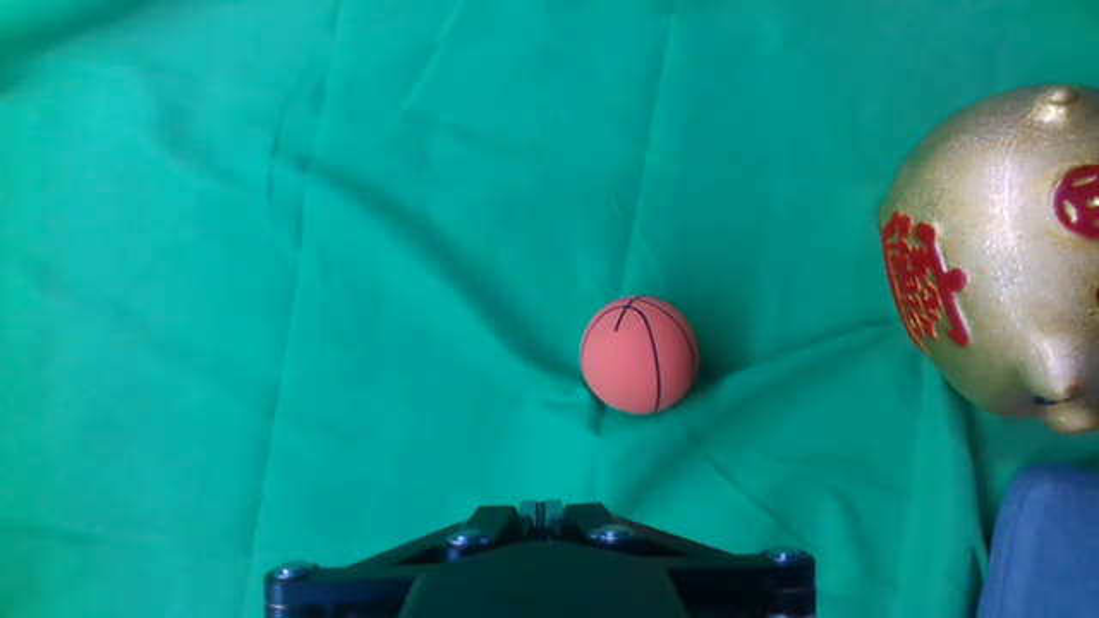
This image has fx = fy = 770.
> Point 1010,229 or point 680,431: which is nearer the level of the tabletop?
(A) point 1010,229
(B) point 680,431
B
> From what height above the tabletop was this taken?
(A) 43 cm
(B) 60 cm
A
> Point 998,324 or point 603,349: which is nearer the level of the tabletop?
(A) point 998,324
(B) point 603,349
B
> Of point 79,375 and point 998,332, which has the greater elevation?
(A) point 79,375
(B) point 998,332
B
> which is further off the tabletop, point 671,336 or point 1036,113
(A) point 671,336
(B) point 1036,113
B
